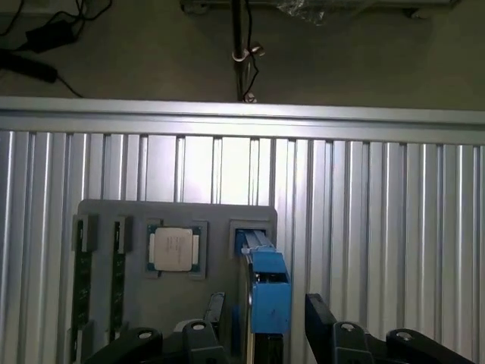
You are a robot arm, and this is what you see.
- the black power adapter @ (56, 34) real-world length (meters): 0.189
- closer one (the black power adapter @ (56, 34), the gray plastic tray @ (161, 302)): gray plastic tray
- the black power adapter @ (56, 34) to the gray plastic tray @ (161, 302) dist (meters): 1.269
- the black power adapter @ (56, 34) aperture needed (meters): 0.094
